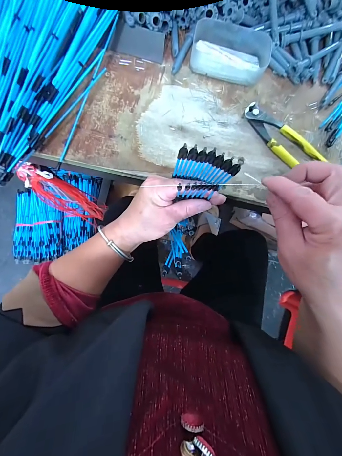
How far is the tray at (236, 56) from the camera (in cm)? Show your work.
Opposite edges: (192, 42), (269, 62)
Actual span ≈ 12.5 cm
Span in the image = √((269 - 192)² + (62 - 42)²) = 80 px
Focal length ≈ 220 px
Distance from the camera = focal length × actual span / span in the image = 220 × 12.5 / 80 = 34.4 cm
